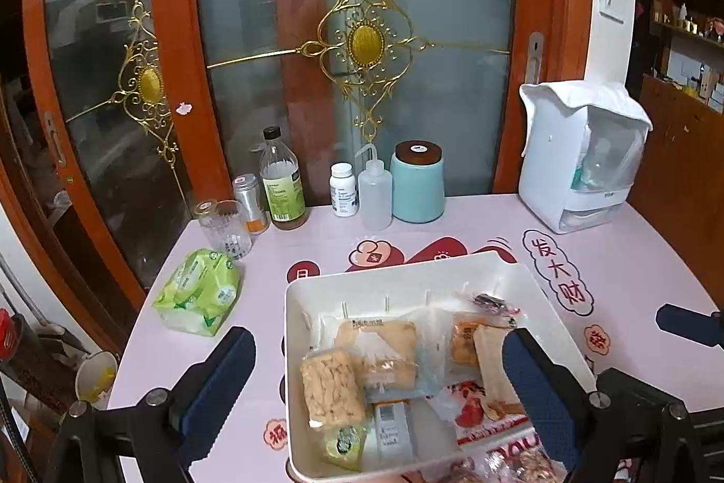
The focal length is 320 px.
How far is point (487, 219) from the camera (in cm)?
61.9
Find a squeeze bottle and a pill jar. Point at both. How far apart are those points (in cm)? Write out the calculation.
Squeeze bottle: pixel (375, 193), depth ≈ 55.6 cm
Pill jar: pixel (344, 190), depth ≈ 58.9 cm
Difference across the image ≈ 5.9 cm
Depth difference = 58.9 - 55.6 = 3.3 cm
Total distance = √(difference across the image² + depth difference²) = √(5.9² + 3.3²) = 6.8 cm
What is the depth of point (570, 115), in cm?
43.3
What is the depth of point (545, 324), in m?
0.345
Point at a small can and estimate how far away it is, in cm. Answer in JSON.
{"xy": [250, 203], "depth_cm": 55.7}
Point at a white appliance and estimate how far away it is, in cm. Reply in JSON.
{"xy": [580, 156], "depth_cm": 49.4}
